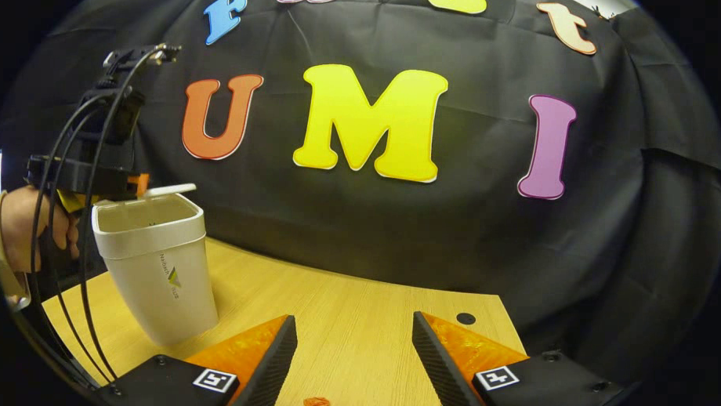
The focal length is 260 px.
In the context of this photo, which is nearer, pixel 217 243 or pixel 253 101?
pixel 253 101

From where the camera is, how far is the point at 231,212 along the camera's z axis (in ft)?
2.280

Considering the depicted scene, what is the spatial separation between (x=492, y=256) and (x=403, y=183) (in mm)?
326

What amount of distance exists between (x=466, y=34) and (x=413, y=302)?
2.758 feet

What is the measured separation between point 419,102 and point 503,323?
0.665 metres

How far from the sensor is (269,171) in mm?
645

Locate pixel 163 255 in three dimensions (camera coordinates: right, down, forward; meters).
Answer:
(-0.305, 0.090, 0.291)

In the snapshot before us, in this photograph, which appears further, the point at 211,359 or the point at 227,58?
the point at 227,58

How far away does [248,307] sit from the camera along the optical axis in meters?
0.500

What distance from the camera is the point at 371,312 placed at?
55.2 cm

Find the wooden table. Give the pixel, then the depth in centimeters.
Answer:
(354, 294), 61.7 centimeters

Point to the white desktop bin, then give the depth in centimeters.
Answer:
(160, 274), 28.8 centimeters

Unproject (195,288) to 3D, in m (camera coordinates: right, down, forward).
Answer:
(-0.297, 0.174, 0.355)

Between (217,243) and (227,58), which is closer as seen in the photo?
(227,58)

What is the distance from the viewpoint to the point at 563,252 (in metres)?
0.526

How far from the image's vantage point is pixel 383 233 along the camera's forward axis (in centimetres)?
62.9

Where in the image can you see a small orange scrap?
(317, 404)

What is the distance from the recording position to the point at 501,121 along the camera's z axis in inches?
19.84

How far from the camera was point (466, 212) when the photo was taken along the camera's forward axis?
0.564m

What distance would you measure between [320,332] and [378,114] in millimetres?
572
